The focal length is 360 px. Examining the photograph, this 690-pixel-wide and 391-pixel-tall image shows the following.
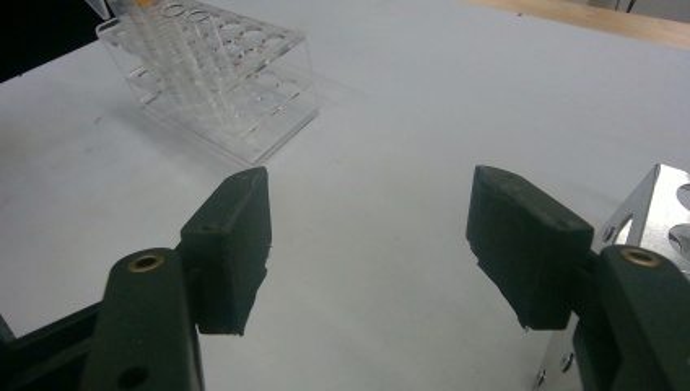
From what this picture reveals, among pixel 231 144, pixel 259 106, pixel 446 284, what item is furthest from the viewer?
pixel 231 144

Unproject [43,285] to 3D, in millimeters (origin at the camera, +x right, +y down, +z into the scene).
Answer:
(-190, 57, 222)

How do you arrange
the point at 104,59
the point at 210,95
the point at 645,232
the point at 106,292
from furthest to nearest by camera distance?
the point at 104,59 → the point at 210,95 → the point at 645,232 → the point at 106,292

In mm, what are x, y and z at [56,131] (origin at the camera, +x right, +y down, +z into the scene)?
(-263, -58, 320)

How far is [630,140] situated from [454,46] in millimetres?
177

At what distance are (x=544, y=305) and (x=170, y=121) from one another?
1.064ft

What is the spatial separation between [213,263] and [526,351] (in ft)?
0.557

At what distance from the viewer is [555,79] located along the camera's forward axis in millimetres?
309

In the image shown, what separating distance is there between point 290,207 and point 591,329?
0.650 feet

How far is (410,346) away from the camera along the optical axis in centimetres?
18.2

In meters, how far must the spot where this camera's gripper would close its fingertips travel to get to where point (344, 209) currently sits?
0.128

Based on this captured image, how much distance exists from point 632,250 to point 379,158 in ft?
0.668

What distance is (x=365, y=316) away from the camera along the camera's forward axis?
0.635ft

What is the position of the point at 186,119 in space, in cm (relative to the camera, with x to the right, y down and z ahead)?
(-14.1, -6.7, 31.5)

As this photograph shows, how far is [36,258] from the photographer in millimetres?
235

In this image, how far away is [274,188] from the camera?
25.7cm

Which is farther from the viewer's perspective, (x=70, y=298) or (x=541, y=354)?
(x=70, y=298)

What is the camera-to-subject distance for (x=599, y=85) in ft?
0.981

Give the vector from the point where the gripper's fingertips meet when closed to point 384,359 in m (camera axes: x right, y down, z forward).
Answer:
(0.012, 0.077, 0.067)

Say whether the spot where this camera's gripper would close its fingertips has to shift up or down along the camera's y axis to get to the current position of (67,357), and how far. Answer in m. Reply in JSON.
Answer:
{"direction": "down", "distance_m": 0.020}

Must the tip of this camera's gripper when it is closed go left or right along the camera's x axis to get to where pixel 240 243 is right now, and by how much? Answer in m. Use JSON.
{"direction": "left", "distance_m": 0.032}

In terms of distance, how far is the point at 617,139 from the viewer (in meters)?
0.259

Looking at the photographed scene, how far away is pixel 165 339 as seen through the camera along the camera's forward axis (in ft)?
0.171

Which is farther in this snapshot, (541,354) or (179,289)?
(541,354)

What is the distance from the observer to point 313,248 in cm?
22.4

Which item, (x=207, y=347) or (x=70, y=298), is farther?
(x=70, y=298)

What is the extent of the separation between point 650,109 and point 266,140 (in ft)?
0.993
